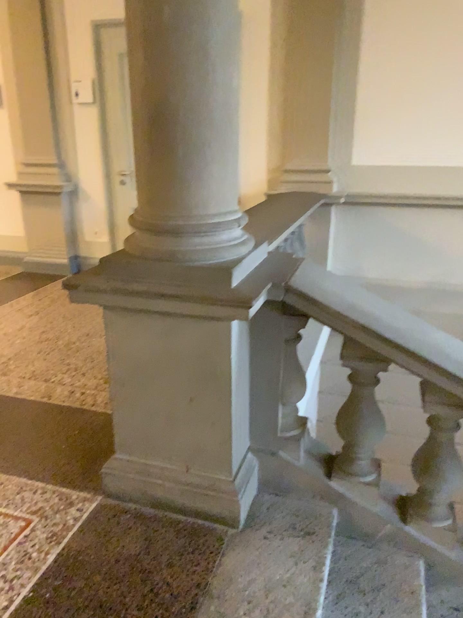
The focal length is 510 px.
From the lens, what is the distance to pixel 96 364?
3160mm

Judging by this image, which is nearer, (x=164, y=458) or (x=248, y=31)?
(x=164, y=458)

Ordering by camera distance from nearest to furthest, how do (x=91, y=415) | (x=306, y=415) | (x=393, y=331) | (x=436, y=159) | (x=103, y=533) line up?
(x=393, y=331) → (x=103, y=533) → (x=306, y=415) → (x=91, y=415) → (x=436, y=159)

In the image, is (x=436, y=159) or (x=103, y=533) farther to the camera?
(x=436, y=159)

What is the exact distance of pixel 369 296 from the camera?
188 cm

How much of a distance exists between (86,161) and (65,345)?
2145 millimetres

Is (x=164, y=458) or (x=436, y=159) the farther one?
(x=436, y=159)

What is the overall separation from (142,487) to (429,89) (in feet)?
11.4

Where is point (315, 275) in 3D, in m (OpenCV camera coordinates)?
(0.31, -0.10, 1.86)

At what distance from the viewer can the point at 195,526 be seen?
1.87 meters

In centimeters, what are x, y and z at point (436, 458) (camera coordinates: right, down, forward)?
(76, 58, 189)

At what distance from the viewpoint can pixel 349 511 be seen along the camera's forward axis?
200cm

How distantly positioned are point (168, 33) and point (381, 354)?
121 centimetres

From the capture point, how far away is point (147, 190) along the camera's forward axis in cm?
169

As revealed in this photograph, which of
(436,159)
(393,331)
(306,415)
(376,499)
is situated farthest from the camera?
(436,159)

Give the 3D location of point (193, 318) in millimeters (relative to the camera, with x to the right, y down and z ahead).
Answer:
(-124, 54, 1687)

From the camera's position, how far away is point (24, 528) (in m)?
1.88

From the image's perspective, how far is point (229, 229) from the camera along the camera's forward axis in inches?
68.4

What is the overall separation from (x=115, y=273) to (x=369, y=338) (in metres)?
0.87

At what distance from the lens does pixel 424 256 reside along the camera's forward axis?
4188mm

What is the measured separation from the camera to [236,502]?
1866 millimetres

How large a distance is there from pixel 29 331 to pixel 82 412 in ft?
4.28

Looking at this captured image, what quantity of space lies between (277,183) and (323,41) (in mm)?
1112
